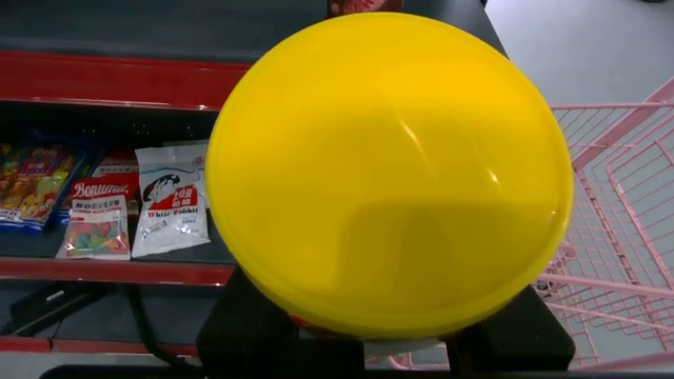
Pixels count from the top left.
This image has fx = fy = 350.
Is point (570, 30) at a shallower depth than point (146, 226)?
No
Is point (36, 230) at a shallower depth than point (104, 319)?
Yes
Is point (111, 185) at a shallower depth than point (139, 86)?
No
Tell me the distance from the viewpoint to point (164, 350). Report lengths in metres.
0.897 metres
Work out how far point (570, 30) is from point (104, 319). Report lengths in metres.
2.853 metres
